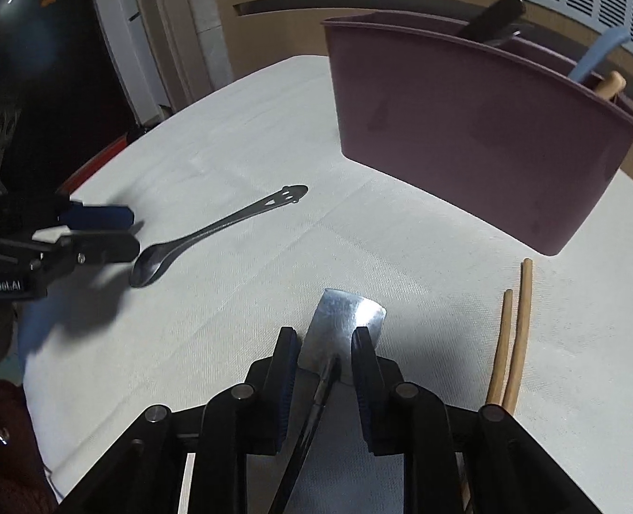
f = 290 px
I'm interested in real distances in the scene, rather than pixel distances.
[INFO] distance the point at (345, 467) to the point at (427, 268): 4.3 in
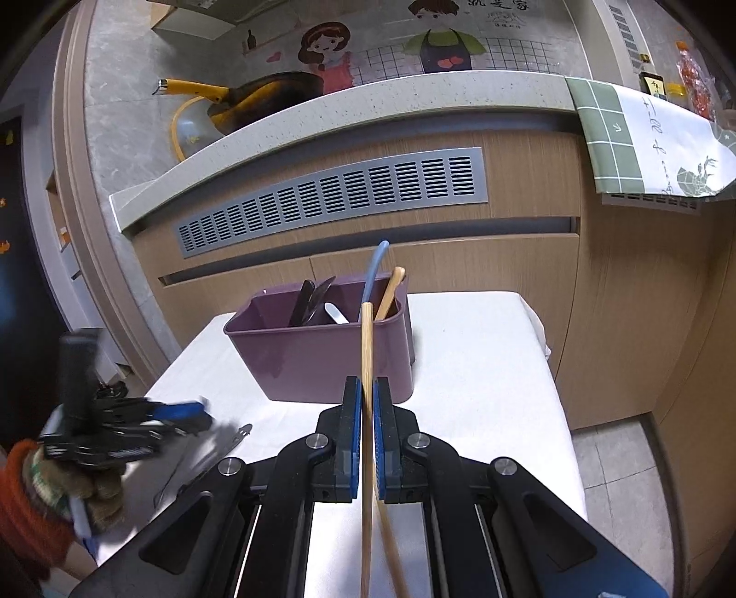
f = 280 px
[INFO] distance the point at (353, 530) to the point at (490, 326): 11.2 in
